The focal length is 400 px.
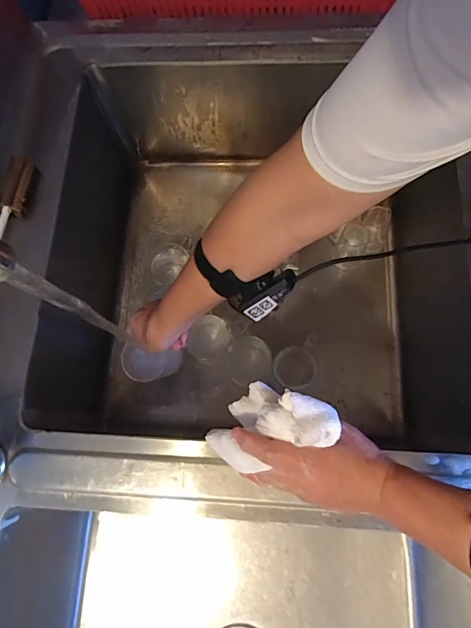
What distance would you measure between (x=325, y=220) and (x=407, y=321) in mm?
385

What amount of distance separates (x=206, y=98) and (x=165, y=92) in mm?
65

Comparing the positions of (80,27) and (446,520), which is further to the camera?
(80,27)

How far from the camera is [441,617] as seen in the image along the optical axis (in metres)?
0.61

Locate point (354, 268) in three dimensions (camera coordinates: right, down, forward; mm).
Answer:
(214, -89, 729)

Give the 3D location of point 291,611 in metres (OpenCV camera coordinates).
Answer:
(0.081, 0.436, 0.626)

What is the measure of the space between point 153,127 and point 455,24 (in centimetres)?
64.3

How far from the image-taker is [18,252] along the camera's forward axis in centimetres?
50.2

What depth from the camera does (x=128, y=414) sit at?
67.5 cm

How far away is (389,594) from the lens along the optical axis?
61.5cm

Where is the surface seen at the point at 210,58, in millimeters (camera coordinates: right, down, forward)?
(-37, -372, 558)

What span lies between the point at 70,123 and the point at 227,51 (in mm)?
243

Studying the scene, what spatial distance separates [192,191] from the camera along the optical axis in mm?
792

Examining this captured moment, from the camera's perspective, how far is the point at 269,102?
0.63m

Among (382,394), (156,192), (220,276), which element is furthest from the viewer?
(156,192)

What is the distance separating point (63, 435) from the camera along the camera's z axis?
445 millimetres

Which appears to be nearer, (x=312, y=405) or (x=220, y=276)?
(x=312, y=405)

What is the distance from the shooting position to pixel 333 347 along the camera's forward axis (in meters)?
0.70

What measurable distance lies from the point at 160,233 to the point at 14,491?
1.597 feet

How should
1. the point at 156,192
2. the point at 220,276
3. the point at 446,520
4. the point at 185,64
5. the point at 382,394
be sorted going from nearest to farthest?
1. the point at 446,520
2. the point at 220,276
3. the point at 185,64
4. the point at 382,394
5. the point at 156,192

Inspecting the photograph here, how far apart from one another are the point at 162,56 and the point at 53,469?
0.56 metres

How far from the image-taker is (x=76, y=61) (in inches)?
22.66
